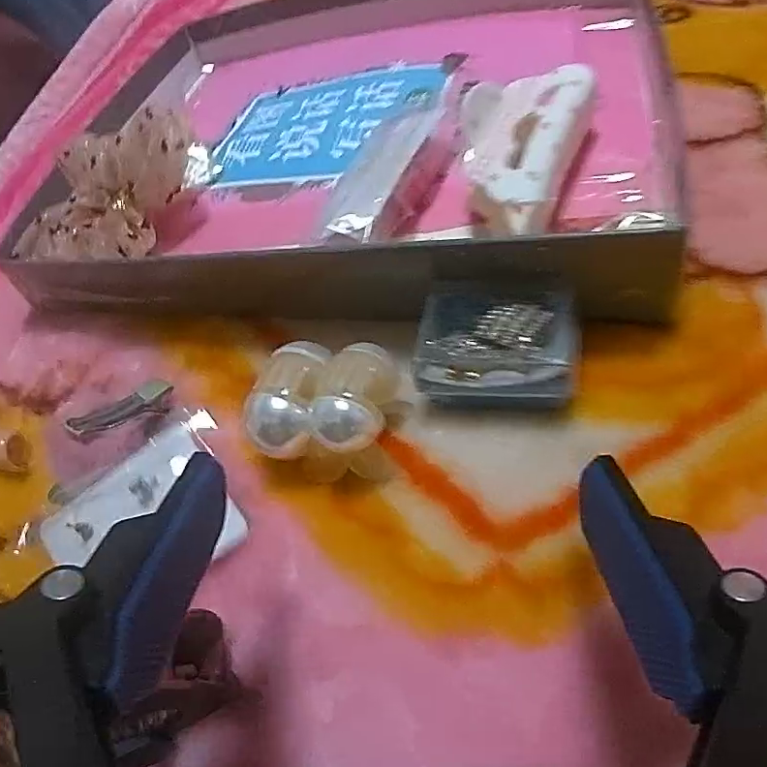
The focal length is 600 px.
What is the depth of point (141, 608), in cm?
7.2
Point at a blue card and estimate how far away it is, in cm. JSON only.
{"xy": [322, 129], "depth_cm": 27.9}
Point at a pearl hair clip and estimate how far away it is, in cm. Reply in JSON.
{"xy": [312, 424], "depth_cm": 15.7}
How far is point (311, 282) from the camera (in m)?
0.190
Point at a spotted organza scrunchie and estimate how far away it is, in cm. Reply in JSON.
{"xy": [118, 192], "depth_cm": 24.6}
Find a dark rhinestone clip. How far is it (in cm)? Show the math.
Pixel: (496, 342)
Endpoints: (421, 353), (550, 330)
Size in the image = sqrt((550 - 421)**2 + (353 - 330)**2) = 131 px
Actual size ~ 3.6 cm
Depth = focal length * actual size / size in the image = 600 * 3.6 / 131 = 16.5 cm
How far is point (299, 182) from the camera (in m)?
0.263
